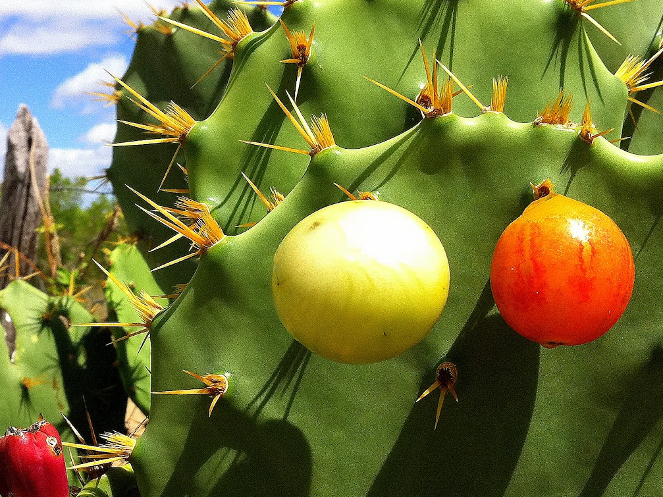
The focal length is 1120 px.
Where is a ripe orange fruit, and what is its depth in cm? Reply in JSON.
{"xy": [561, 272], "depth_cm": 30.8}
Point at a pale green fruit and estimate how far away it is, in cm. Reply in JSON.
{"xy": [361, 282], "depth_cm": 30.1}
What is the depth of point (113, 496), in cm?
40.7
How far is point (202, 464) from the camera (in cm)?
36.5
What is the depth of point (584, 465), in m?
0.35
